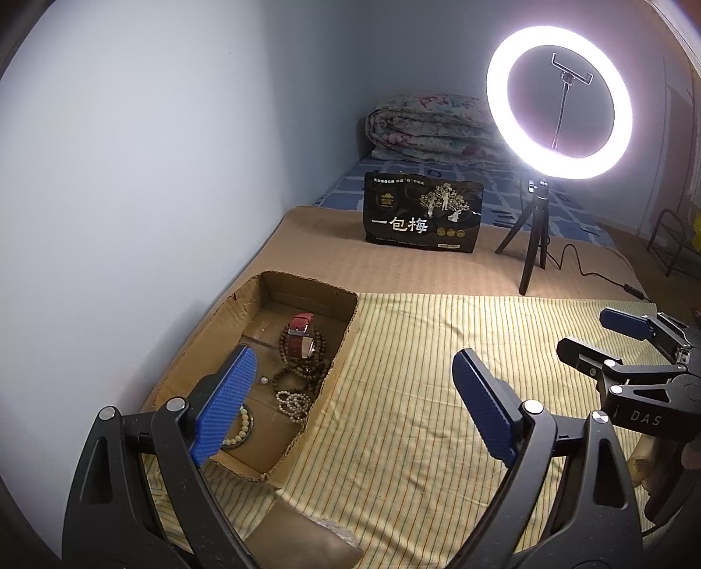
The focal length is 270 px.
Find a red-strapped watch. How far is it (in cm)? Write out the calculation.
Position in the image: (300, 340)
Edge pixels: (300, 313), (300, 358)
Size in the image = 358 - 313 = 45 px
Actual size ≈ 5.4 cm
Distance from the camera = focal length · actual size / size in the image = 270 · 5.4 / 45 = 32.4 cm
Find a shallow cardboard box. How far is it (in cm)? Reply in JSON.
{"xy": [254, 313], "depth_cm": 39.3}
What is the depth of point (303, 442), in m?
0.237
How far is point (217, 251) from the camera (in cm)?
45.0
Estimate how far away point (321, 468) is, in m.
0.233
